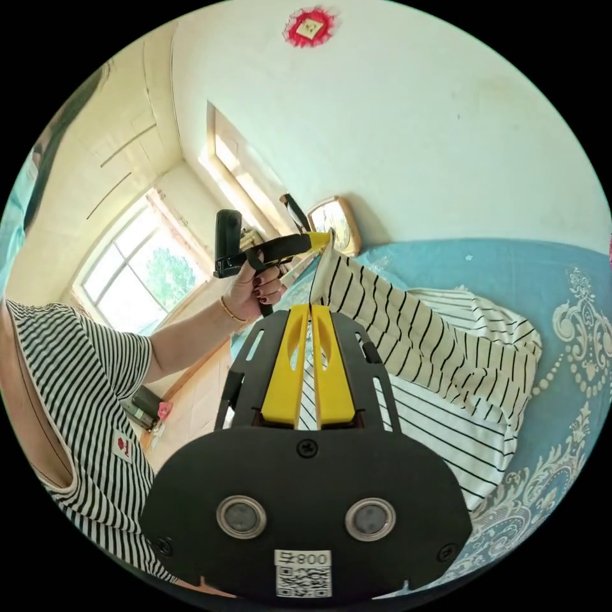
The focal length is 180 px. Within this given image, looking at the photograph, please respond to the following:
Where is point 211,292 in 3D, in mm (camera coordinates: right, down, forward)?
(-1696, -330, 3001)

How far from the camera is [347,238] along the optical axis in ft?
3.337

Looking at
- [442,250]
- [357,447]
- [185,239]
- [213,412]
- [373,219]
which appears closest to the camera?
[357,447]

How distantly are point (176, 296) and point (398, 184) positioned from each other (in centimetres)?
370.5

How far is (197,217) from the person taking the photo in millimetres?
2651

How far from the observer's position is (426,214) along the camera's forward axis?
0.594 metres

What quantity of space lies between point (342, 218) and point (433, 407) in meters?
0.975

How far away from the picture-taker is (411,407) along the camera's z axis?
0.259 m

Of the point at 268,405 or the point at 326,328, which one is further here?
the point at 326,328

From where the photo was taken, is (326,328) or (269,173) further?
(269,173)

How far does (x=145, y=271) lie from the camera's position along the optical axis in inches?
103.59

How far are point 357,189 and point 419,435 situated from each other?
3.285 ft

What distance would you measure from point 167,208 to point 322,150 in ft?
10.774

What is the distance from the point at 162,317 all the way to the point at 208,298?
1.130m

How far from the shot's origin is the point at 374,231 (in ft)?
2.988

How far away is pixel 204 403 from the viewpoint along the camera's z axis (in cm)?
198.6

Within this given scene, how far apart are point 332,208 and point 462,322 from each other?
898mm

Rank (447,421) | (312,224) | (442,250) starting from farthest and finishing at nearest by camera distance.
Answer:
(312,224) > (442,250) > (447,421)

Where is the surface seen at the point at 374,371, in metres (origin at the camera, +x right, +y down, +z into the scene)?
(0.031, 0.028, 0.074)

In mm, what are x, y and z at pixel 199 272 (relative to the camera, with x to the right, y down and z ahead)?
(-1969, -704, 2954)

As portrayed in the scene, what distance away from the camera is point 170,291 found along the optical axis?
2.868m

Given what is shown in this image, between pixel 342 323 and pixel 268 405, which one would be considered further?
pixel 342 323

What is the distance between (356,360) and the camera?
79 mm
